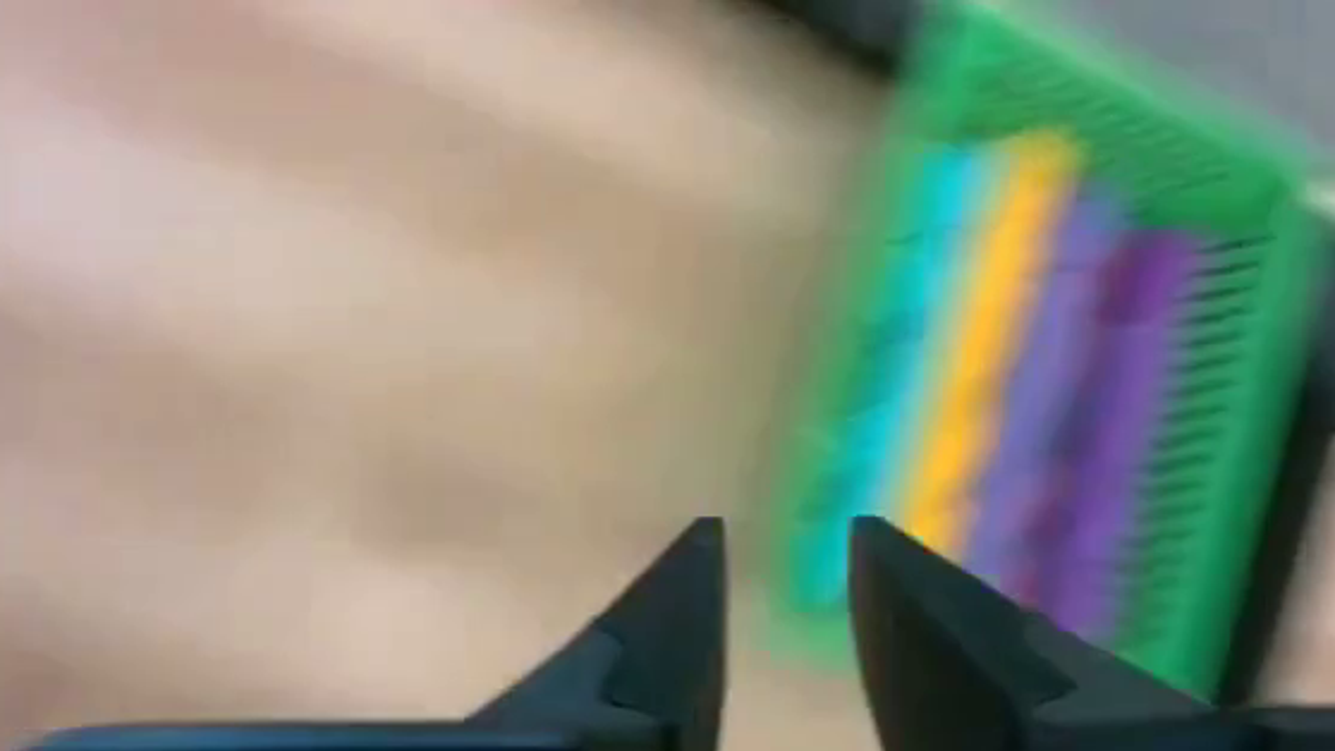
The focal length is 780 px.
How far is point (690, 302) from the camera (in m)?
0.219
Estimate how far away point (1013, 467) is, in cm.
21.5
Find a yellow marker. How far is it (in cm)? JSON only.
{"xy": [1010, 249], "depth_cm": 20.9}
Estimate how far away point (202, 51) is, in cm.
18.7
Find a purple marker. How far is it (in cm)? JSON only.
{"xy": [1159, 259], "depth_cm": 21.9}
